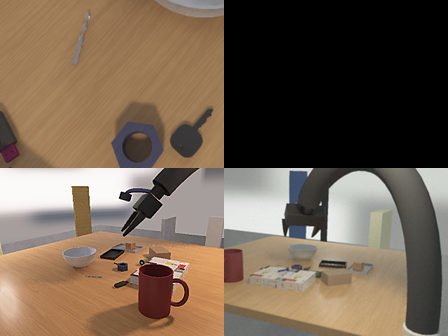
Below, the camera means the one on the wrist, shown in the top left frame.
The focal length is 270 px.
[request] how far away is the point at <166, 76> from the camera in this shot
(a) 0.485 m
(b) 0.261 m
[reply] b
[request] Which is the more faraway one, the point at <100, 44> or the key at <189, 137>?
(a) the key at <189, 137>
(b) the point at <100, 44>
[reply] b
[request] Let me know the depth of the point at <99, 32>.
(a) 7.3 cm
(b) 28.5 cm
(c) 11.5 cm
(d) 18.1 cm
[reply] b
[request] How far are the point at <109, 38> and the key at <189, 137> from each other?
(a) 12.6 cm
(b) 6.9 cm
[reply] a
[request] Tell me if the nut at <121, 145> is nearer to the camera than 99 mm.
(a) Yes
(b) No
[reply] b
